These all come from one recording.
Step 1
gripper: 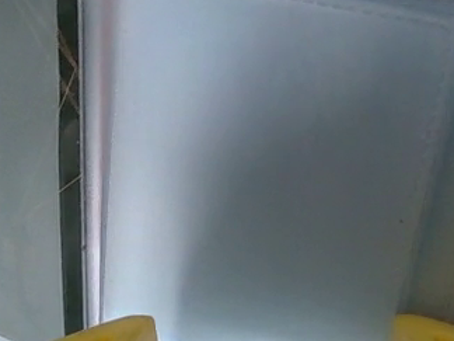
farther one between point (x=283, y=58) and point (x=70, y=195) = point (x=70, y=195)
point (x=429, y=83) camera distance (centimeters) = 7.7
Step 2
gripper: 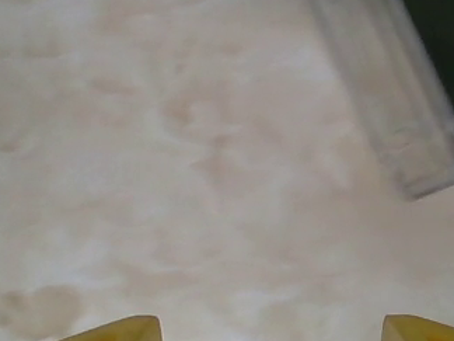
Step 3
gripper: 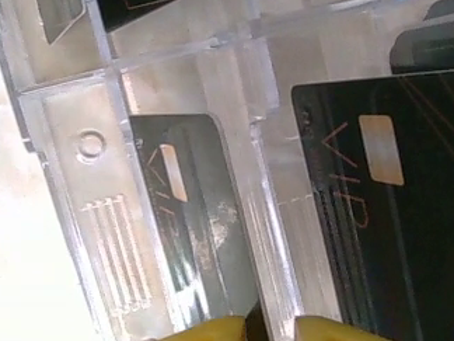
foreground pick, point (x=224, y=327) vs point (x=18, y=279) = point (x=224, y=327)
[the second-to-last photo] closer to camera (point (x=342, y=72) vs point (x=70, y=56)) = point (x=342, y=72)
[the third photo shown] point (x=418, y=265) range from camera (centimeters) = 7.6
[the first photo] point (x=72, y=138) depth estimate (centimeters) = 11.1
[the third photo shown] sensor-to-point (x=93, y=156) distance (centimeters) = 14.2
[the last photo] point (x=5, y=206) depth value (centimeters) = 15.5
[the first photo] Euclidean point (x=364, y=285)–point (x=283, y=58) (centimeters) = 4.0
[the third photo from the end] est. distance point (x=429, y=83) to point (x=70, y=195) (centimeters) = 7.5
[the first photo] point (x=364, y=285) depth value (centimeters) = 9.3
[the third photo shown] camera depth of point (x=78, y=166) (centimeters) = 14.5
